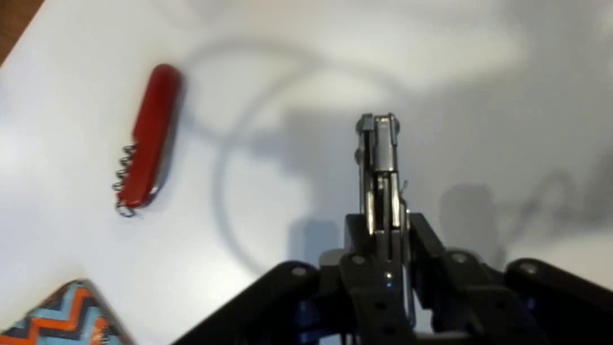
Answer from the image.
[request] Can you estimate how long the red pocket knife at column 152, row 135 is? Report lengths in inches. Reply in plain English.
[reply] The maximum extent of the red pocket knife at column 152, row 135 is roughly 3.9 inches.
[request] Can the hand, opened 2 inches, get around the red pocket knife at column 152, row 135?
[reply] yes
